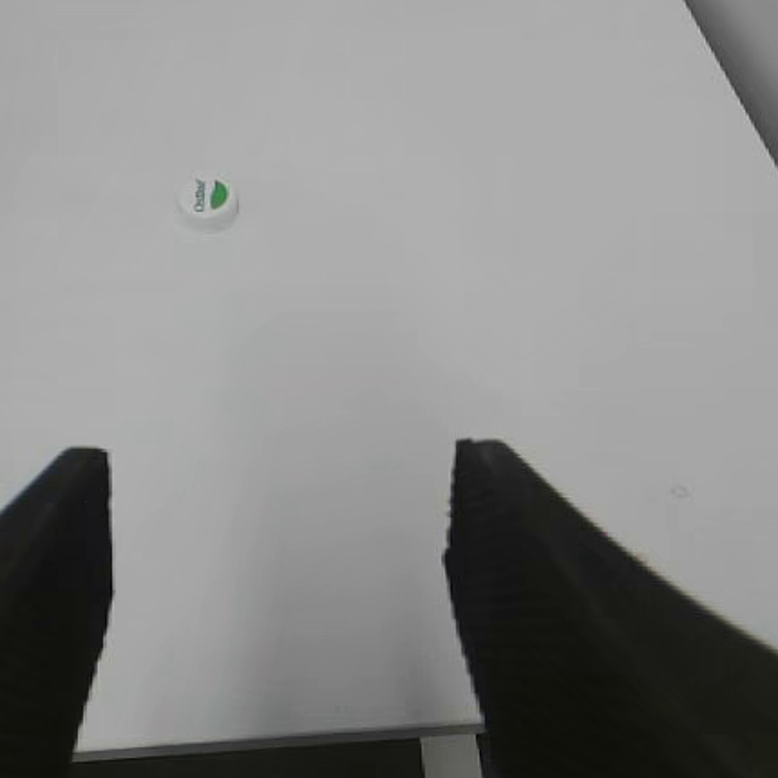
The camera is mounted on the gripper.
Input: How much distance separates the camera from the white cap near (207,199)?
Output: 46.7cm from the camera.
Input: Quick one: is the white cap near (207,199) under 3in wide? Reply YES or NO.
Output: YES
